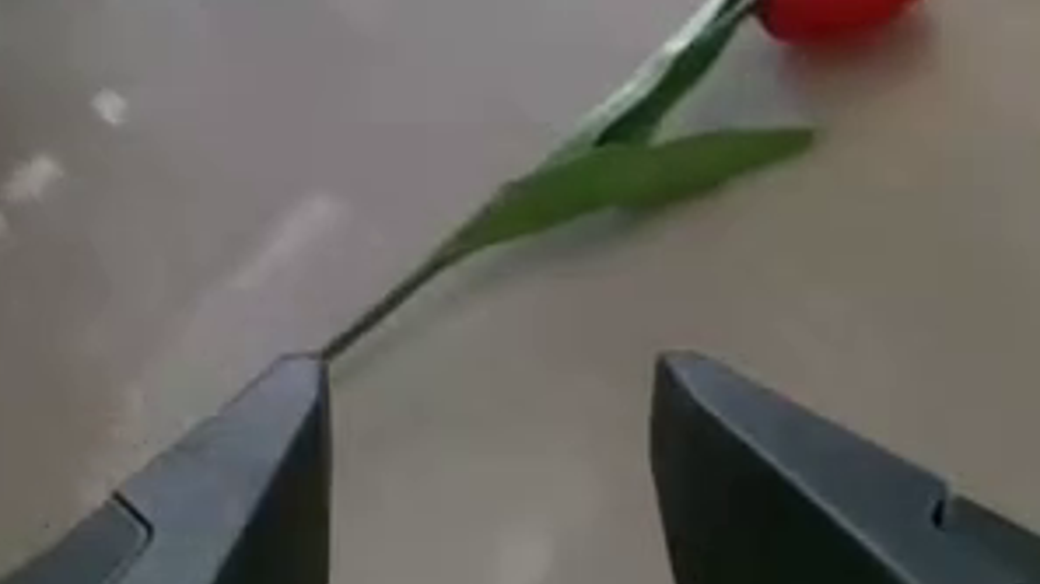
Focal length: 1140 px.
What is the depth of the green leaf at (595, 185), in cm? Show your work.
Real size: about 8.8 cm
Opposite edges: (475, 218), (810, 129)
Apparent size = sqrt((810 - 475)^2 + (218 - 129)^2) = 347 px
Depth = focal length * real size / apparent size = 1140 * 8.8 / 347 = 28.9 cm
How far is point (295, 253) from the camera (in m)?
0.333
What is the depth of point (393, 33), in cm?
37.9
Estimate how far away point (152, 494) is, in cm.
7.3
